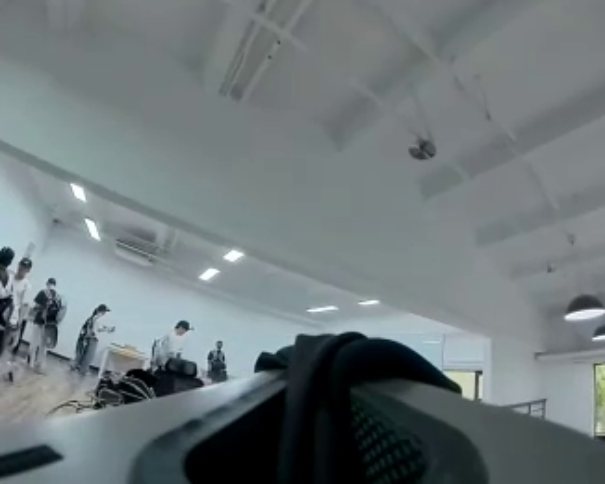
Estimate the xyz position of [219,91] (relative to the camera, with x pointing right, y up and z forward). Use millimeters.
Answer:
(-755, 1339, 2288)

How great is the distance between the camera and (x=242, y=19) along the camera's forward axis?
164.5 cm

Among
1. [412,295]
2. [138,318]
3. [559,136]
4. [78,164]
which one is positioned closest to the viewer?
[78,164]

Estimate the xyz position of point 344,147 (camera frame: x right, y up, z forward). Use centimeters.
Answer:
(43.4, 99.5, 283.1)

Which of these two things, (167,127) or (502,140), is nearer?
(167,127)

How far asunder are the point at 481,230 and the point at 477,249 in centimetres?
35.4

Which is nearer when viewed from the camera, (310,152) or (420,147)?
(420,147)

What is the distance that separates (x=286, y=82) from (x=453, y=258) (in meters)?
3.208

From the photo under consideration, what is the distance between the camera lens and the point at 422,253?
3390mm

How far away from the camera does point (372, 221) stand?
9.908 feet

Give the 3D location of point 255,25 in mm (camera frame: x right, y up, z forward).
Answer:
(-347, 1494, 1631)

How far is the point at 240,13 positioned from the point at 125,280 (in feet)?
20.781

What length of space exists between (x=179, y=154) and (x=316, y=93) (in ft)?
4.464

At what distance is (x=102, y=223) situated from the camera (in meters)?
5.739

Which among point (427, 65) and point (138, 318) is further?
point (138, 318)

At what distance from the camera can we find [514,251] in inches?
155.09

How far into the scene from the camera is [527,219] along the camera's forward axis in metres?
3.308

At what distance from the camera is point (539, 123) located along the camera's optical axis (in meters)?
2.120

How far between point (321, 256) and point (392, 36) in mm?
1962

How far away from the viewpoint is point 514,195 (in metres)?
3.060

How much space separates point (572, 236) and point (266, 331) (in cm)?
672.6

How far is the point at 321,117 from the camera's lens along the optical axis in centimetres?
270.5

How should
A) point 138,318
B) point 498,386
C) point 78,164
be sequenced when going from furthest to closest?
point 138,318 > point 498,386 > point 78,164
